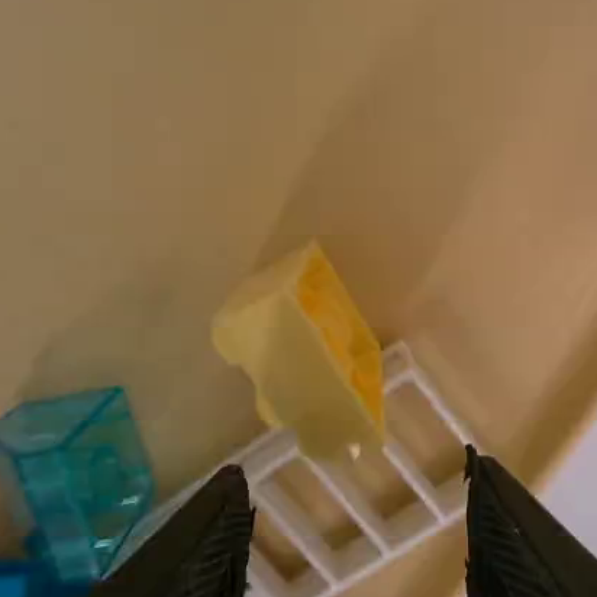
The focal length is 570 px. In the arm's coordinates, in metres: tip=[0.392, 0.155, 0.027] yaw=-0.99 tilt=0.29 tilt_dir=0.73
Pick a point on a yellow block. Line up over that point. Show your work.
Yellow block: at (302, 347)
Going straight down, the gripper lands at: (366, 397)
Gap right in the picture ≈ -0.009 m
Gap up in the picture ≈ 0.026 m
Picture right, in the arm's axes = (cos(yaw), sin(yaw)) = (cos(-0.99), sin(-0.99)) = (0.549, -0.836)
Picture up, in the arm's axes = (-sin(yaw), cos(yaw)) = (0.836, 0.549)
Move = gap right · picture right + gap up · picture up = -0.009 · (0.549, -0.836) + 0.026 · (0.836, 0.549) = (0.017, 0.022) m
New position = tip + move = (0.392, 0.155) + (0.017, 0.022) = (0.409, 0.177) m
Distance to move = √(0.017² + 0.022²) = 0.028 m
Lined up to begin with (within 0.02 m)? 0.028 ≥ 0.02, so no
